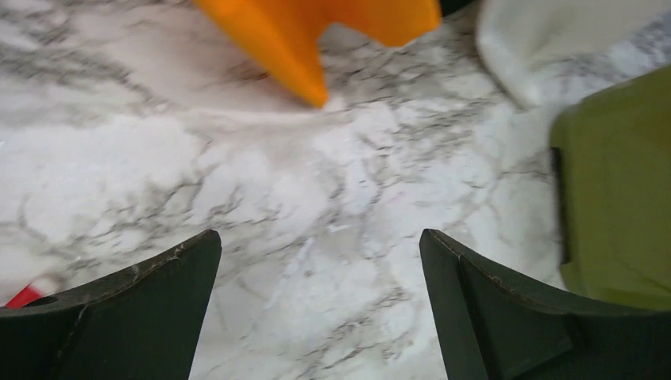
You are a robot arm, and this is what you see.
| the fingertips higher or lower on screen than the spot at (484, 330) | higher |
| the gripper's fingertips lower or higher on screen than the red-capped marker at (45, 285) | higher |
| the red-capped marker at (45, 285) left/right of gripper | left |
